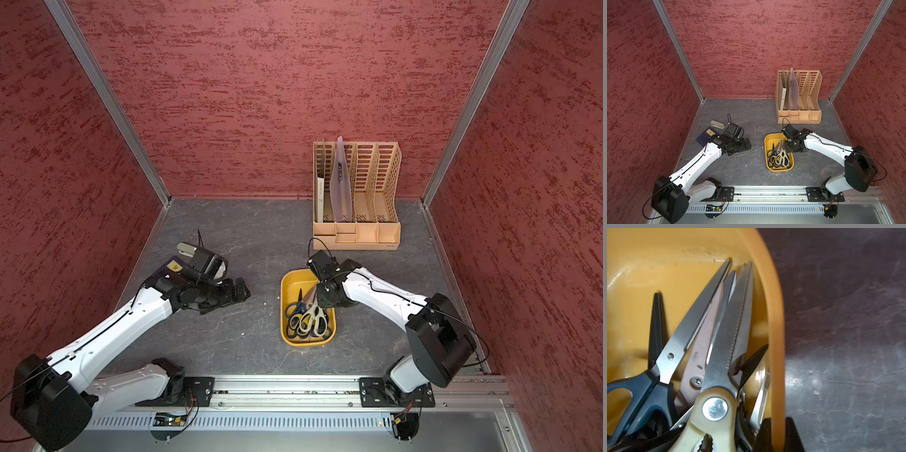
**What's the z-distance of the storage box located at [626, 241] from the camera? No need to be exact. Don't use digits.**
One hundred thirty-one millimetres

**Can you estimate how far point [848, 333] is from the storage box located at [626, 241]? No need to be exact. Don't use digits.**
One hundred eighty-eight millimetres

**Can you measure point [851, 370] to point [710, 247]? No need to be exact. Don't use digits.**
One hundred fifty-four millimetres

